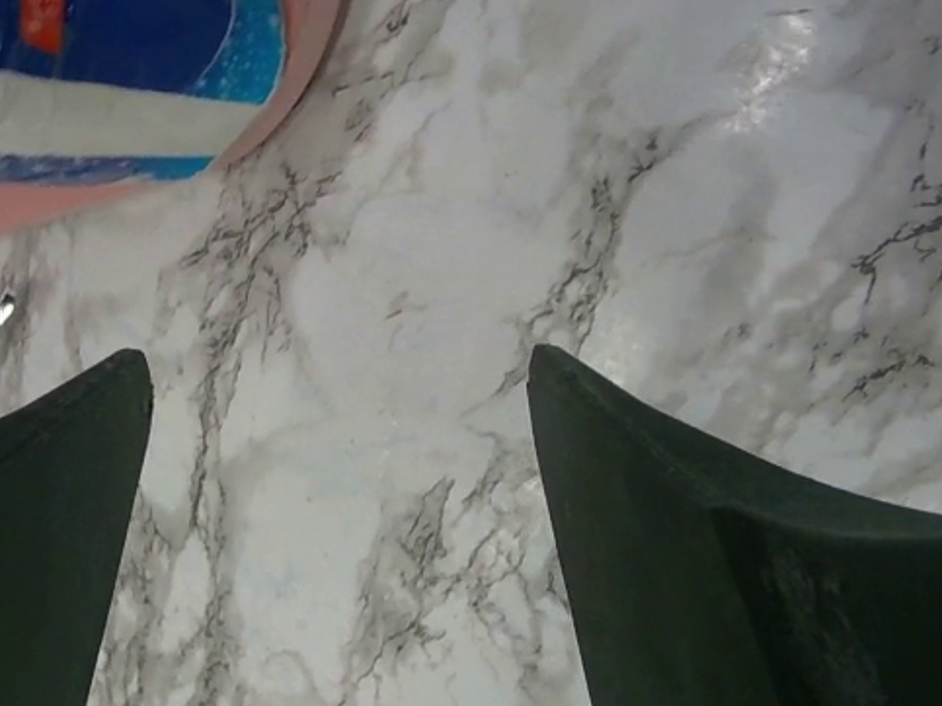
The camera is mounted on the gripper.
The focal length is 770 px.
> When the marble at (642, 116) is spotted before the roll at (22, 10) during a straight side-to-side glance across the photo, toward which side, right or left, is the glance moving?
left
> Reading the scene right to left like a line of text, which comes first, the roll at (22, 10) or the marble at (642, 116)?
the marble
